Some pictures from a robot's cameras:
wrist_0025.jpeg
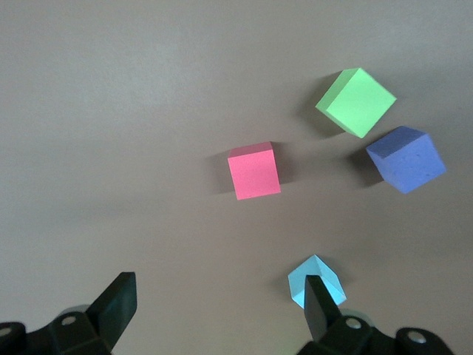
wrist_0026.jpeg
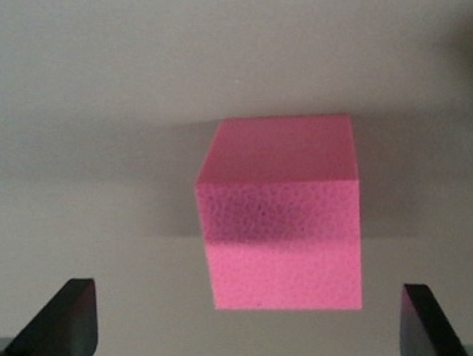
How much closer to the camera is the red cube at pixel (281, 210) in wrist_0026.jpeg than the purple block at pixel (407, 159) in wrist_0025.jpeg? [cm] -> 17.4 centimetres
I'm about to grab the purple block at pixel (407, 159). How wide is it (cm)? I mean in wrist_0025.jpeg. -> 7.6 centimetres
